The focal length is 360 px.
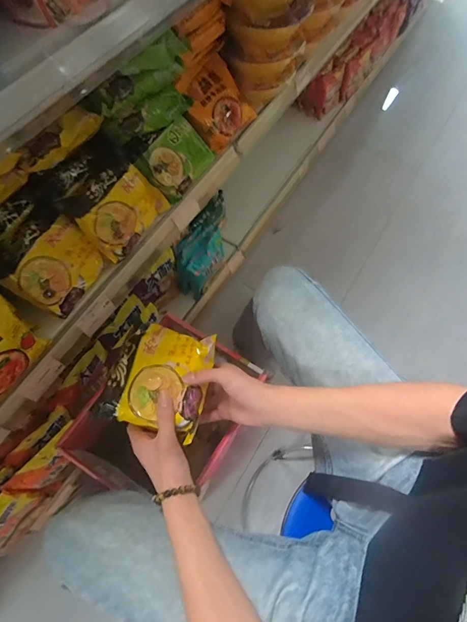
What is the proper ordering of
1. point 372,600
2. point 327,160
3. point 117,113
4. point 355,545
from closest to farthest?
1. point 372,600
2. point 355,545
3. point 117,113
4. point 327,160

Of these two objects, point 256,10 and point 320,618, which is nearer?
point 320,618

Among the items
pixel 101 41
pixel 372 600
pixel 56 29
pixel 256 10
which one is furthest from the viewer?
pixel 256 10

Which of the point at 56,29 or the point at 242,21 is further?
the point at 242,21

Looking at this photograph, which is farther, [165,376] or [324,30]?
[324,30]

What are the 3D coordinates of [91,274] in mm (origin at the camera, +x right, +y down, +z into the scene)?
(-240, -62, 605)

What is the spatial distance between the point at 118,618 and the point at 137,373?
0.28m

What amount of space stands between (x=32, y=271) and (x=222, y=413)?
35.4 cm

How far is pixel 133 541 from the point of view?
0.43 metres

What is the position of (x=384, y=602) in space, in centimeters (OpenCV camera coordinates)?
(14.6, 28.3, 34.5)

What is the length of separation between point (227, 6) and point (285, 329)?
0.60 m

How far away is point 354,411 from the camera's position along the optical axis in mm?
449

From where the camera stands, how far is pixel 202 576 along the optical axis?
382mm

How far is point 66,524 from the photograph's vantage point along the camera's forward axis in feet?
1.44

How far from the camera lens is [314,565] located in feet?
1.45

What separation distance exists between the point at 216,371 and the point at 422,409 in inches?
10.18

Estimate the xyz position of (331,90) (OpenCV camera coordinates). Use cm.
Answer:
(38.2, -86.0, 139.0)

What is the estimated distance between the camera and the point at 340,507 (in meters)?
0.48

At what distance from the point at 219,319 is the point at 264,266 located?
0.26 meters

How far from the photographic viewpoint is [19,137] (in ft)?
1.66

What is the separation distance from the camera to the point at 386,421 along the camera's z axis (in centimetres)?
43.9

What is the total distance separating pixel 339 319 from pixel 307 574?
341mm

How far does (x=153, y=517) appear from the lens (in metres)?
0.46
